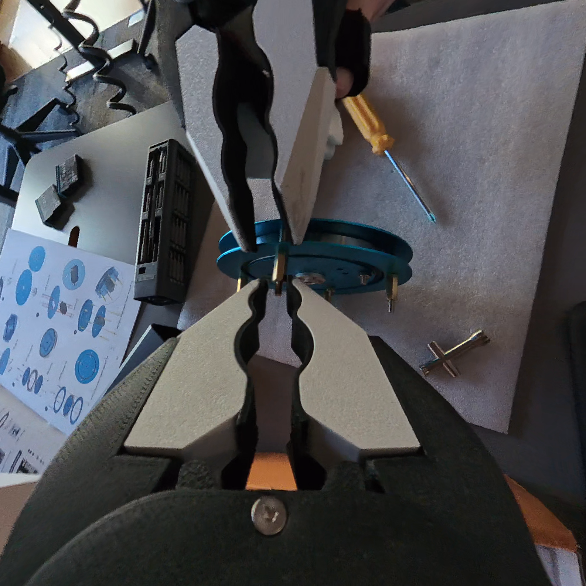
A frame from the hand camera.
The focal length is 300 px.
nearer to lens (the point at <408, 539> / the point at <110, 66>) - the point at <408, 539>
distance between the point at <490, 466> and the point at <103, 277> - 40.1cm
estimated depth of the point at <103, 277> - 35.2cm
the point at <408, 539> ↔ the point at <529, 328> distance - 20.4cm
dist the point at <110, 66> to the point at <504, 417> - 71.4cm
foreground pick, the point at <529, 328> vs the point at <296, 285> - the point at <296, 285>
